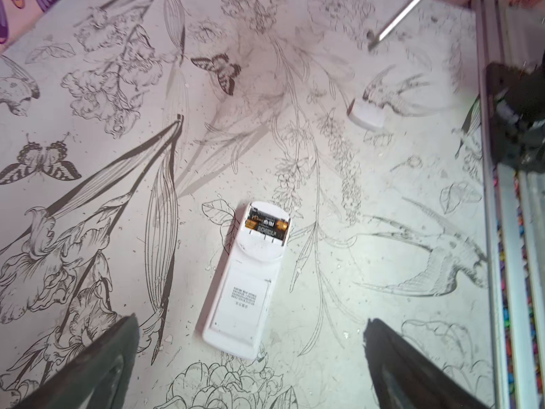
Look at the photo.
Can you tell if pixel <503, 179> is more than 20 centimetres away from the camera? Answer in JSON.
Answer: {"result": true}
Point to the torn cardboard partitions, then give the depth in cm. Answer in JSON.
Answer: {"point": null, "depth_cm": null}
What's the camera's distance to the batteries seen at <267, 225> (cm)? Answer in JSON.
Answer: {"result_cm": 26.3}
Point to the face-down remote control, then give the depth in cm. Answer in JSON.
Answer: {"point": [240, 302], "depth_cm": 23.0}
